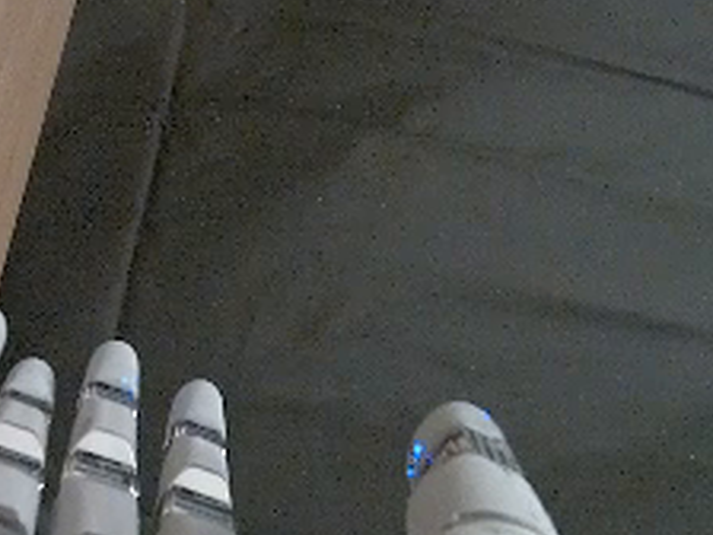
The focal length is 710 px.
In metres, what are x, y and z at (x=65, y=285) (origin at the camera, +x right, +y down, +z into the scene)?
(-0.208, 0.009, 0.478)

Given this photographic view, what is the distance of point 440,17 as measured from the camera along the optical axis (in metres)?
0.607

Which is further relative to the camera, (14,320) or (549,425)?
(549,425)

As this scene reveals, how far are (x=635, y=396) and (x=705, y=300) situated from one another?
89 millimetres

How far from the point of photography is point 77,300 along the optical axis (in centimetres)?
47.8

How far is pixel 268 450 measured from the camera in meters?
0.498

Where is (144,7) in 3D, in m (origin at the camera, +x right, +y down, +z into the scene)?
(-0.165, -0.182, 0.551)

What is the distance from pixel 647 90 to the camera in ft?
2.113

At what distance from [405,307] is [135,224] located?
207 mm

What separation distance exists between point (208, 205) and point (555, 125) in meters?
0.271

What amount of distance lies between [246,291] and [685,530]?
14.71 inches

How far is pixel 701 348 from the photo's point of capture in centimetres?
62.2

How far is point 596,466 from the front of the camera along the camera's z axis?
1.898 ft

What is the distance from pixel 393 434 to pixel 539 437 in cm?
11.2

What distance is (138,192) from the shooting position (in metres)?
0.510

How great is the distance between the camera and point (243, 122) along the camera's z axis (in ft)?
1.788

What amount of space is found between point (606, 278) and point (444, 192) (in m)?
0.138

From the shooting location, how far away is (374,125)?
57.1cm

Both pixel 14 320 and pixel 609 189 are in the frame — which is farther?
pixel 609 189

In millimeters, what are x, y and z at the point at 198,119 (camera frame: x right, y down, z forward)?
(-121, -101, 537)
